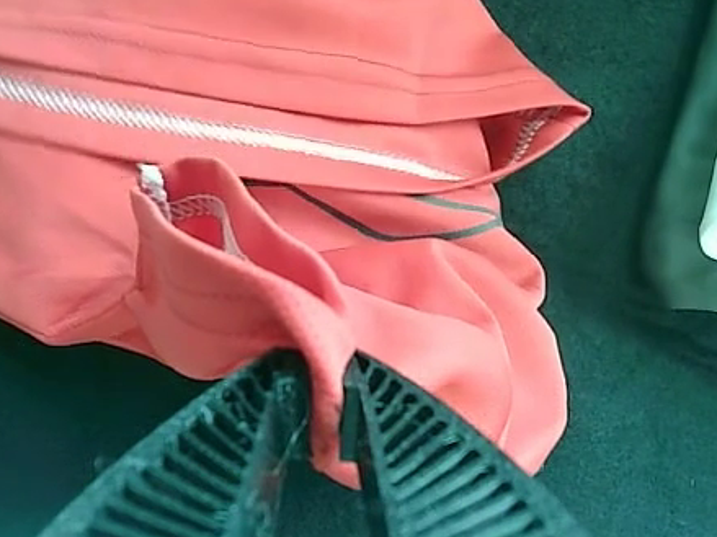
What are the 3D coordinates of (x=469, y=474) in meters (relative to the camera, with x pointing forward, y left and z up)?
(0.097, -0.014, -0.026)

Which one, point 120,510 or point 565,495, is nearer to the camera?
point 120,510

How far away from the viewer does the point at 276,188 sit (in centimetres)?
22.2

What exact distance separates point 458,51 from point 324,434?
15.7cm

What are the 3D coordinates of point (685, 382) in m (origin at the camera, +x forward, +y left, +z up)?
(0.276, -0.120, -0.042)

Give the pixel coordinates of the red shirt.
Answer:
[244, 75]

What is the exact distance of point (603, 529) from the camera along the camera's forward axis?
262 millimetres

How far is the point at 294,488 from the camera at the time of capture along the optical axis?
0.799ft

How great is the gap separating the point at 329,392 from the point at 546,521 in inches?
1.80

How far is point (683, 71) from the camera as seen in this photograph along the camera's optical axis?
0.966 feet

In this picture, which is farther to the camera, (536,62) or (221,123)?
(536,62)

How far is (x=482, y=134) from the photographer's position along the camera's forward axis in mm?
245

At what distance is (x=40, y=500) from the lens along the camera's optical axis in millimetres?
229

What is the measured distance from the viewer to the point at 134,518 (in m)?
0.09

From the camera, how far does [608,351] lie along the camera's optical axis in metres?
0.27

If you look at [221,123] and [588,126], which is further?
[588,126]

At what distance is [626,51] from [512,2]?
49 mm

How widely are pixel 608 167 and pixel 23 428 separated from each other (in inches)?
8.78
